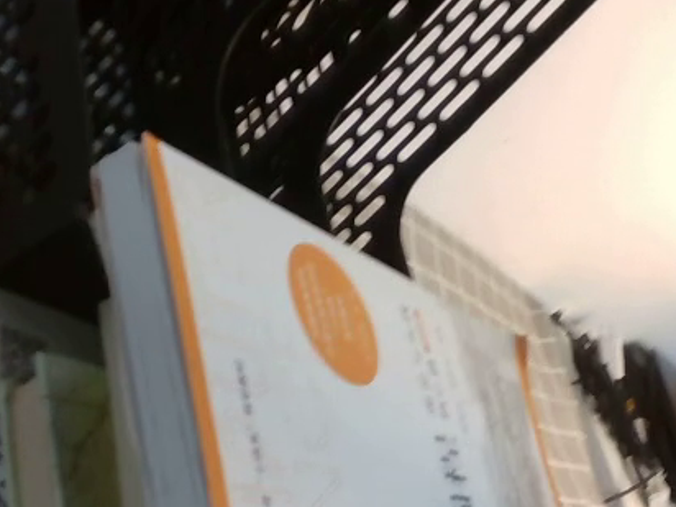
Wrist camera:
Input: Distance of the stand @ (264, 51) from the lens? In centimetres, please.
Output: Around 59.1 centimetres.
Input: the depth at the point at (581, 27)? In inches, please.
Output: 28.2 inches from the camera.
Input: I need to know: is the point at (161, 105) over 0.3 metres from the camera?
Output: yes
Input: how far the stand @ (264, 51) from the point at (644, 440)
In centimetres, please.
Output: Straight line: 92.4 centimetres.
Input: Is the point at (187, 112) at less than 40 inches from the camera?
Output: yes
